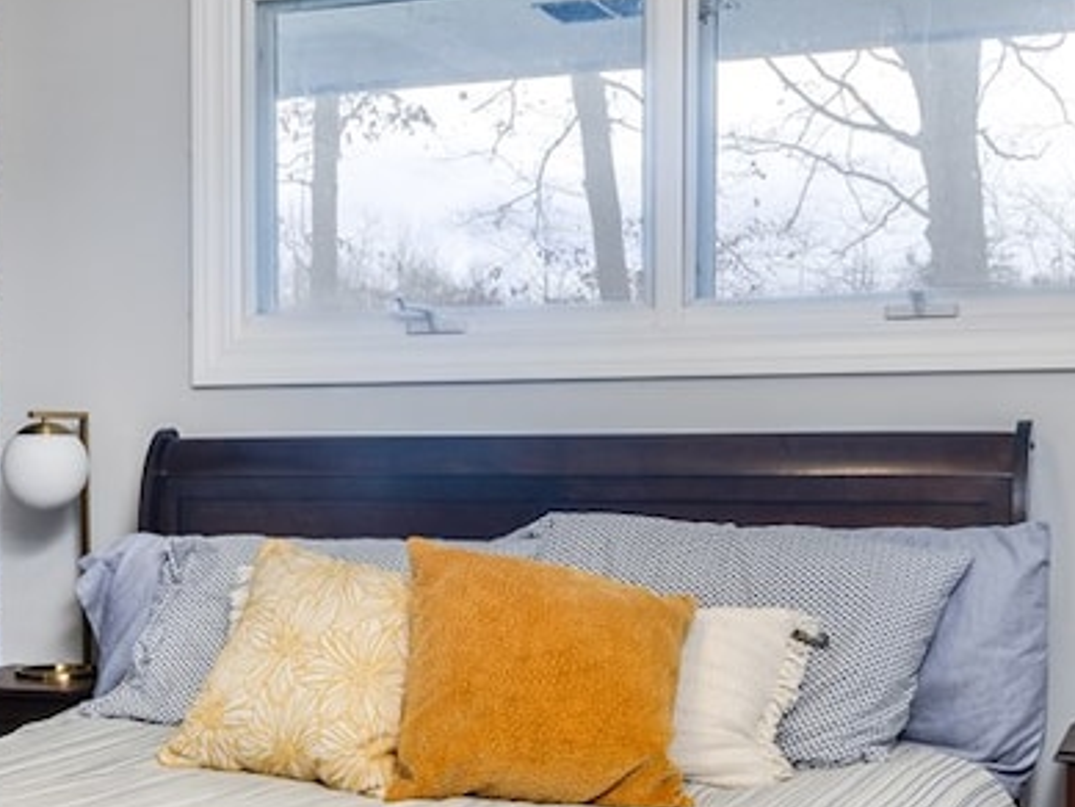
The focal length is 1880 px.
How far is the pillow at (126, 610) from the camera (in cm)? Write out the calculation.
Opposite edges: (160, 536), (96, 696)
Actual size ≈ 32.6 cm
Apparent size = sqrt((160 - 96)^2 + (696 - 536)^2) = 172 px
Distance = focal length * actual size / apparent size = 1880 * 32.6 / 172 = 356.3 cm
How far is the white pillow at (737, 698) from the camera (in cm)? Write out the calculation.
Opposite edges: (744, 607), (744, 789)
Actual size ≈ 27.3 cm
Apparent size = 789 - 607 = 182 px
Distance = focal length * actual size / apparent size = 1880 * 27.3 / 182 = 282.0 cm
